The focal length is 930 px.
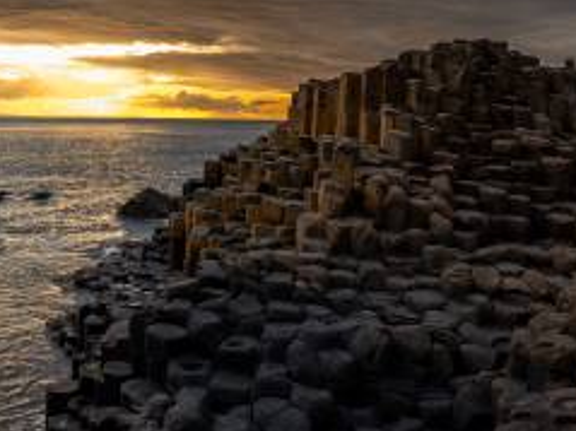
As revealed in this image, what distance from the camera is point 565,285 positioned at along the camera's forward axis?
12111mm

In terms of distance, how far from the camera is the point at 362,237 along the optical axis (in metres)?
14.8

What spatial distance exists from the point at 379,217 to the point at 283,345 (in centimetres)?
542

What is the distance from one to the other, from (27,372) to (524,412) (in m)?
9.97

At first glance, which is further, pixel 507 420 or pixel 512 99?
pixel 512 99

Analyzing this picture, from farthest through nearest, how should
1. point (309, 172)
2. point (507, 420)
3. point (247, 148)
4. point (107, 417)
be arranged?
point (247, 148) > point (309, 172) > point (107, 417) > point (507, 420)

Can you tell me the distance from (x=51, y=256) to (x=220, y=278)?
19.1 m

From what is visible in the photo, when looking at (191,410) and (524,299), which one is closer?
(191,410)

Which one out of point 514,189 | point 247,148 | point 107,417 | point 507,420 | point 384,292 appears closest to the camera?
point 507,420

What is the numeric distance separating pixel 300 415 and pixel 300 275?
392cm

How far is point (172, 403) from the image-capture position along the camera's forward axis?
33.9 feet

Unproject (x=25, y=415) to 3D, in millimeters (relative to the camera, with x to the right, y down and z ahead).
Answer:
(-3501, 2745, 14001)

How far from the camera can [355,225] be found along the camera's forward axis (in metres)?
14.9

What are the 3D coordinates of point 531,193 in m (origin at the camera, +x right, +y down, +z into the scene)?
(4.77, -0.41, 17.72)

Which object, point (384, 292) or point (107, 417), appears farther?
point (384, 292)

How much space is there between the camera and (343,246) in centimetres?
1492

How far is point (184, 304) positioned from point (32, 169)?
72.4m

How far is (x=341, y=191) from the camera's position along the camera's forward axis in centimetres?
1629

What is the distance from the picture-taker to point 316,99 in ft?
92.4

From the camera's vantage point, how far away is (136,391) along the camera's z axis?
11297 mm

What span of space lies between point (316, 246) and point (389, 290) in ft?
7.80

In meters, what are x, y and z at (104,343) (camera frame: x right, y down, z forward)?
(-2.23, 1.61, 12.67)

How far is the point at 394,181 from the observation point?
54.4 ft
